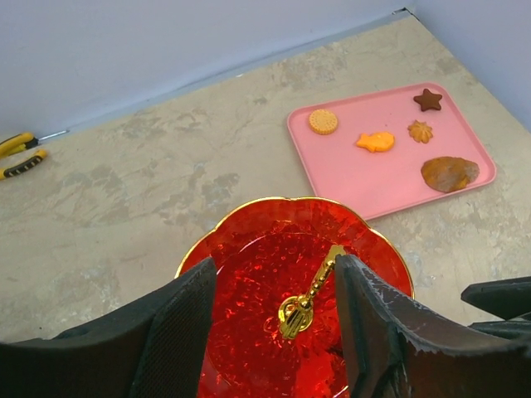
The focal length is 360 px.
**Question:** When packing a bag, which of the brown pastry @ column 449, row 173 or the pink tray @ column 371, row 182 is the less bulky item to fit in?
**Answer:** the brown pastry

**Question:** Which word should not go in the gap of 'in real life, the pink tray @ column 371, row 182 is ___ than the brown pastry', smaller or bigger?
**Answer:** smaller

**Question:** Is it true that the brown pastry is anywhere but the right half of the image?
**Answer:** no

**Question:** Pushing the brown pastry from its right side in the image, would it travel toward the middle or the edge of the photo?
**Answer:** the middle

